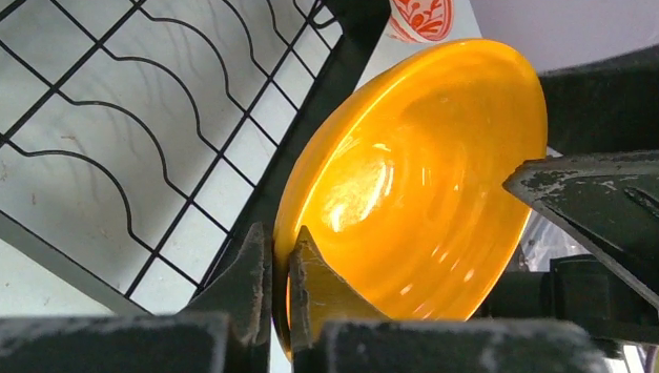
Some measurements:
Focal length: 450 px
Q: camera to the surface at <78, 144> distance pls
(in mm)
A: From the lens, the surface at <78, 144> is about 213 mm away.
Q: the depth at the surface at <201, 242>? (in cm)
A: The range from the camera to the surface at <201, 242> is 25.6 cm.
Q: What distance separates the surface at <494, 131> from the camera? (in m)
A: The depth of the surface at <494, 131> is 0.177 m.
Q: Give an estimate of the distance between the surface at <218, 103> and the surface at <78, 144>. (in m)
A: A string stretched from the surface at <218, 103> to the surface at <78, 144> would measure 0.088 m.
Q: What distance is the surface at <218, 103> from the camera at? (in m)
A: In this image, the depth of the surface at <218, 103> is roughly 0.274 m.
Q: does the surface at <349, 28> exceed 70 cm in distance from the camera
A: no
